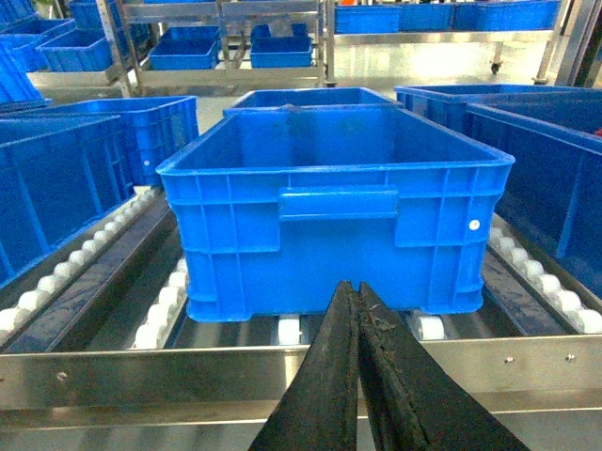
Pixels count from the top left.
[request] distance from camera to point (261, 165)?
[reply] Its depth is about 74.7 centimeters.
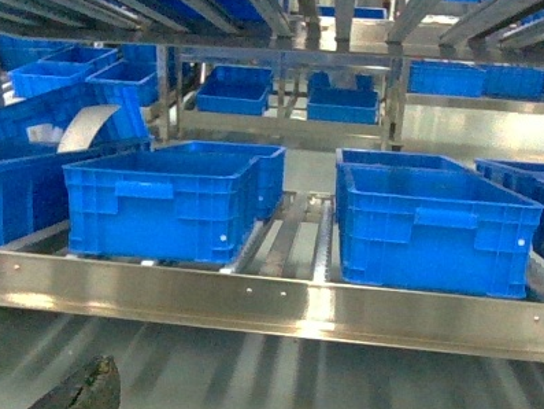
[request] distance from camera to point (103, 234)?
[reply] Its depth is about 105.1 centimeters.
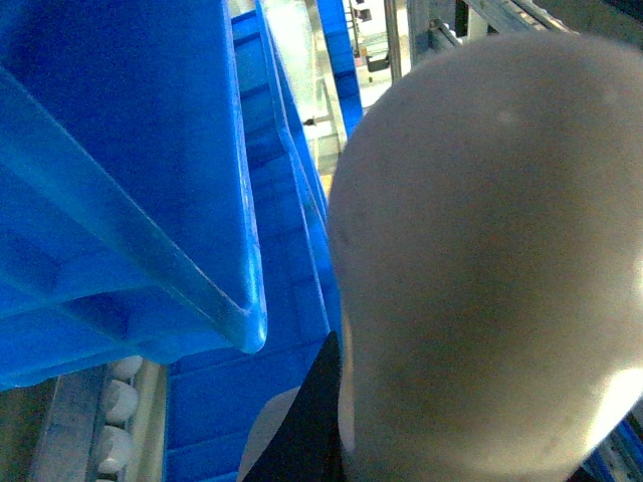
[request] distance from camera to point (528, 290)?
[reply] Its depth is about 5.3 centimeters.
